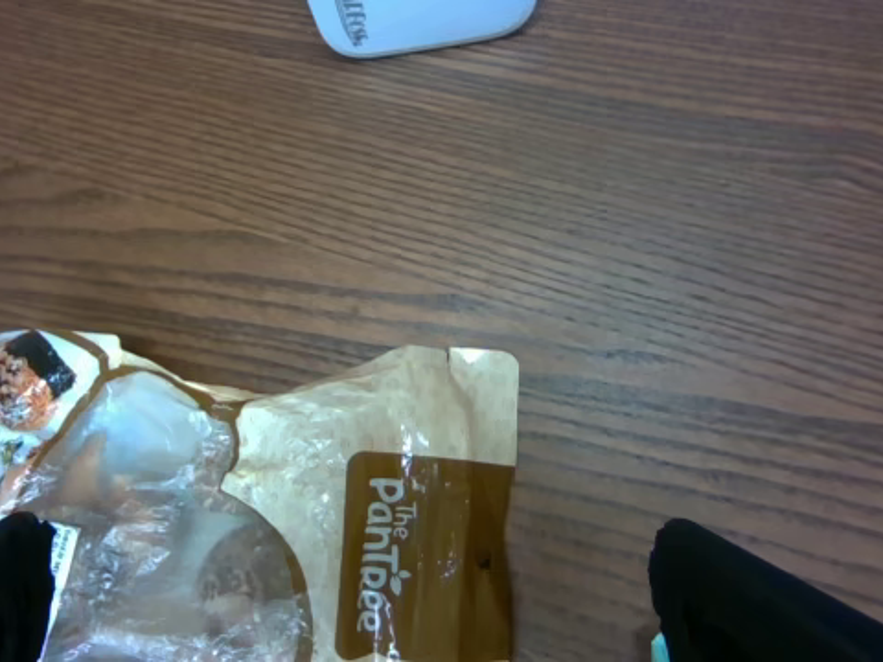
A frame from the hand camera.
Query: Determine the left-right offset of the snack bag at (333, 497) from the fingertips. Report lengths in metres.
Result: left by 0.012 metres
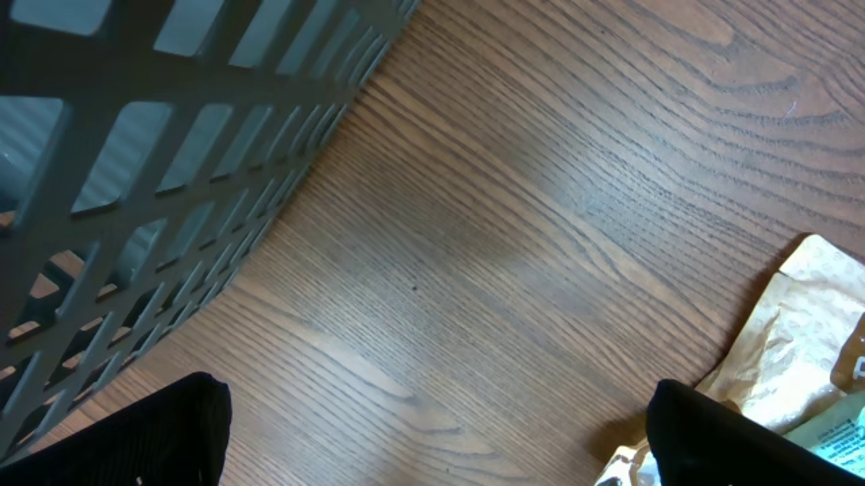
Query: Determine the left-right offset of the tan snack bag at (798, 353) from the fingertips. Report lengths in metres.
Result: right by 0.196 metres
